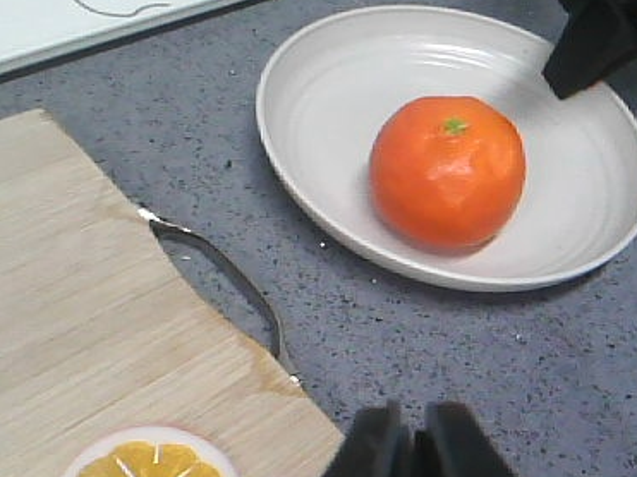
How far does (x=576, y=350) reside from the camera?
1.184 ft

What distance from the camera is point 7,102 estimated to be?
16.52 inches

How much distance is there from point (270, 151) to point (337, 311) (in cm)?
7.9

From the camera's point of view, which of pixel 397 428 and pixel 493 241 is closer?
pixel 397 428

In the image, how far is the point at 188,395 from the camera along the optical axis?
305 mm

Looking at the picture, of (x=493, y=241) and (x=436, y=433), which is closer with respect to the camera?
(x=436, y=433)

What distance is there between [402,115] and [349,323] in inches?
3.93

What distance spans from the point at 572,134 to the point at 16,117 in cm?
28.0

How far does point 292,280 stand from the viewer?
0.37 m

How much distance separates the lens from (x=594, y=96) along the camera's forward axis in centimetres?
45.7

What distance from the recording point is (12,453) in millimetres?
284

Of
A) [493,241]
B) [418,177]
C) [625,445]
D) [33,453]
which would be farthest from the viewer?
[493,241]

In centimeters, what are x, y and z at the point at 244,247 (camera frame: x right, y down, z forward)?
(-3.2, 0.4, 37.8)

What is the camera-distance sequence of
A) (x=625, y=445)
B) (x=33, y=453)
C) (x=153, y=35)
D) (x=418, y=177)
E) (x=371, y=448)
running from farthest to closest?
(x=153, y=35)
(x=418, y=177)
(x=625, y=445)
(x=33, y=453)
(x=371, y=448)

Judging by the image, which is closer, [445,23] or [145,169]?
[145,169]

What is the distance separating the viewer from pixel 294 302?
0.36 meters

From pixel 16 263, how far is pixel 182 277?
0.206 feet

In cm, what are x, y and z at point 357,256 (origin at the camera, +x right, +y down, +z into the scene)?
(1.8, 0.8, 38.4)

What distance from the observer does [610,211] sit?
418mm

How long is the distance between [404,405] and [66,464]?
0.12 meters

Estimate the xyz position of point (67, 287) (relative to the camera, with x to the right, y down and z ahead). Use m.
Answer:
(-0.094, 0.019, 0.331)

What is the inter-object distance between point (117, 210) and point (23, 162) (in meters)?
0.05

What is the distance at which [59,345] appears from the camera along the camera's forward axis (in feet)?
1.03
